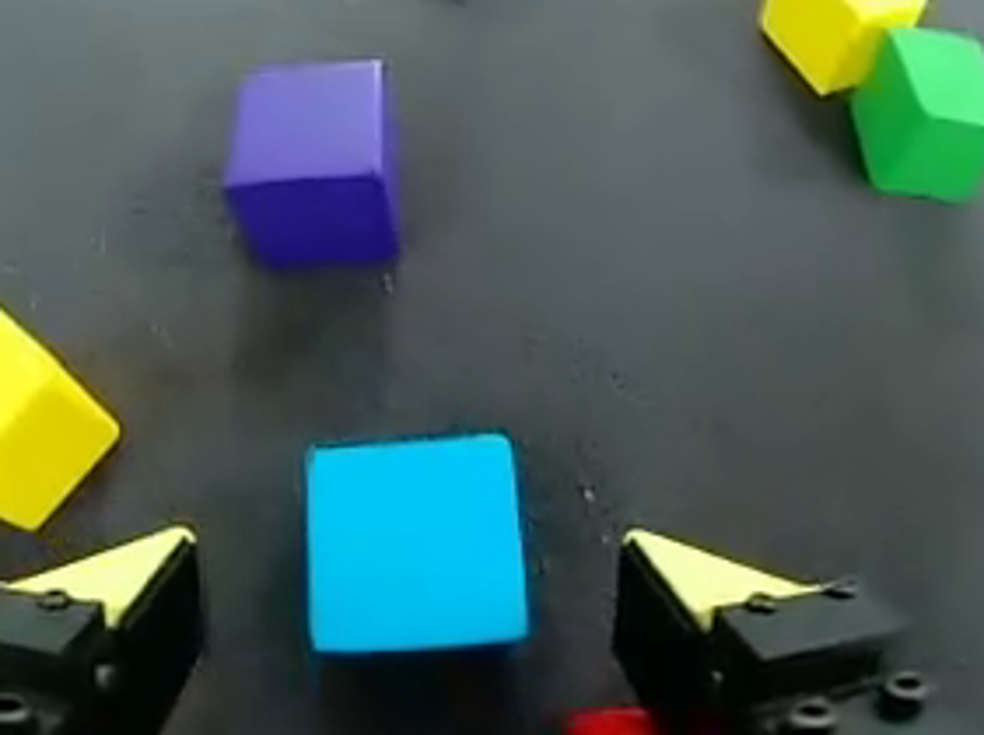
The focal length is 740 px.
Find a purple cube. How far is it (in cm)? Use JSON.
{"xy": [309, 162], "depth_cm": 13.4}
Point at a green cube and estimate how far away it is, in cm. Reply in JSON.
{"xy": [933, 106], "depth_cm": 13.0}
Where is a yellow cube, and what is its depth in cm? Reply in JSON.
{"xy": [5, 411], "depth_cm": 11.3}
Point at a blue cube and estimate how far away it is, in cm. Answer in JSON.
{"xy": [414, 540], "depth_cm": 10.5}
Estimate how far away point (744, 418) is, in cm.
13.1
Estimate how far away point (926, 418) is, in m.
0.126
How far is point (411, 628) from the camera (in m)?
0.096
